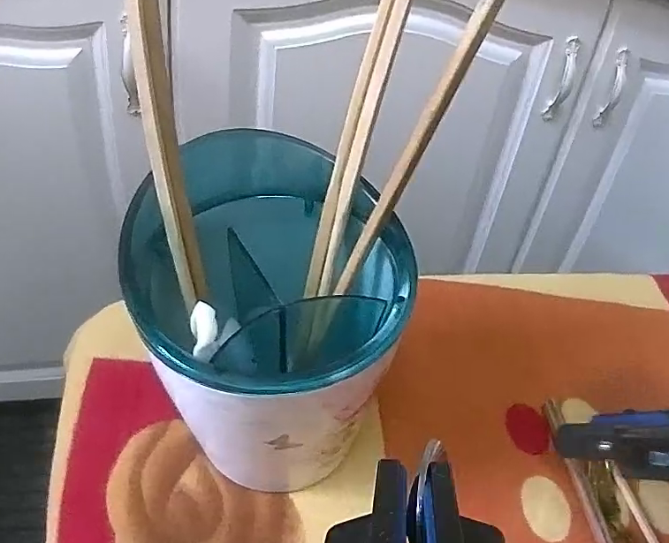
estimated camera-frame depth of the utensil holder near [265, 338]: 22.6 centimetres
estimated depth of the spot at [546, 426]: 30.5 centimetres
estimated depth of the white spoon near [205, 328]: 17.2 centimetres
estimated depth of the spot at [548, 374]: 33.4 centimetres
